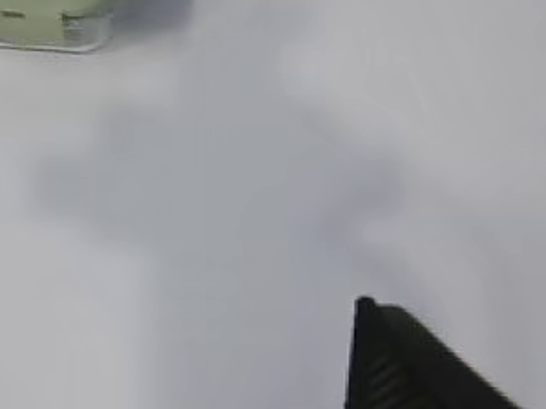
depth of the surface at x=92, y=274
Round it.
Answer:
41 cm
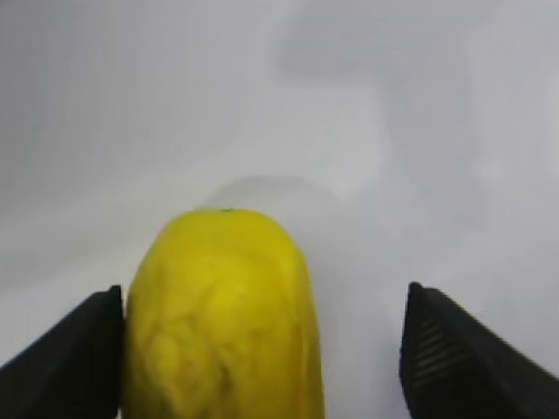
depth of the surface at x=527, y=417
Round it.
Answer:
7 cm
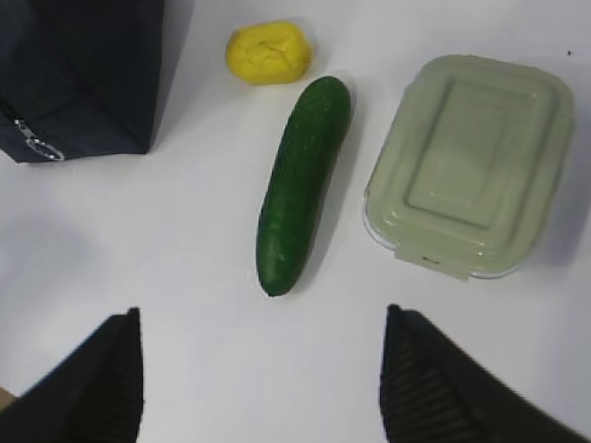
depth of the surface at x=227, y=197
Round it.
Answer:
48 cm
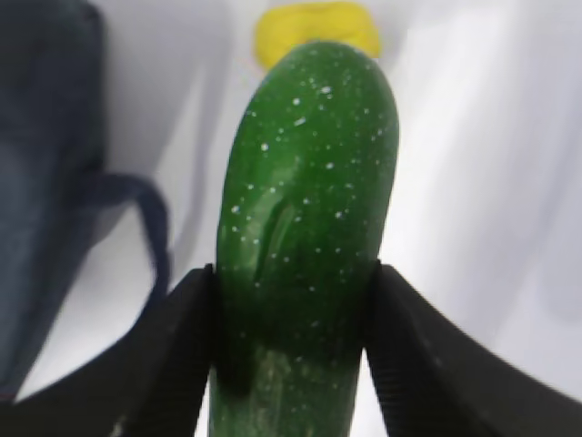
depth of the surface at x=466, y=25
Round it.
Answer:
26 cm
